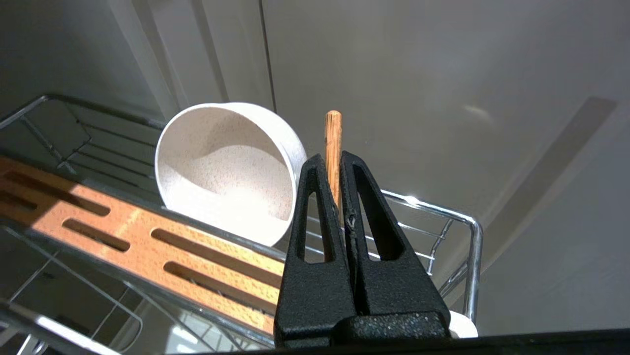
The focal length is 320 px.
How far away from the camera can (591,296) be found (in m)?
0.345

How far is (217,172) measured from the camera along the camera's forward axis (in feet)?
0.968

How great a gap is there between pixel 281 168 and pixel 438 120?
155 mm

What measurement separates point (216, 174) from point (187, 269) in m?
0.092

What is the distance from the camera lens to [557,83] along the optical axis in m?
0.236

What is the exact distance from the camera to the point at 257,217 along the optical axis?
0.296 metres

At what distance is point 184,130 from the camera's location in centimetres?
25.6

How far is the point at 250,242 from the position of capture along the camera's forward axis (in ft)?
0.803

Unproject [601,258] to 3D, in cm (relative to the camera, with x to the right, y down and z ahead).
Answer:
(28.2, 7.5, 30.8)

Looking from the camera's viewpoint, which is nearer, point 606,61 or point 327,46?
point 606,61

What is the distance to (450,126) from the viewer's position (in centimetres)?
29.9

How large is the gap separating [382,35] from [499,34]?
0.288 feet

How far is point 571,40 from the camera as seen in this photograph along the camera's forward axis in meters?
0.214

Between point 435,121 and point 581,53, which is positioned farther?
point 435,121

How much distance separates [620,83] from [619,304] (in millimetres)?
258

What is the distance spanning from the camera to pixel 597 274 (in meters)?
0.322

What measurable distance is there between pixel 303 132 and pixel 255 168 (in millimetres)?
119

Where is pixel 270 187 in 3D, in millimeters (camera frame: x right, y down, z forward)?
(-39, 6, 291)

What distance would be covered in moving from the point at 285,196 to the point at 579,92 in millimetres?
242

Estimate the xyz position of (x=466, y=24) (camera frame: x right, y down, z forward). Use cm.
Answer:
(11.3, -11.6, 23.5)

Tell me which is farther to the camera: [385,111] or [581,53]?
[385,111]
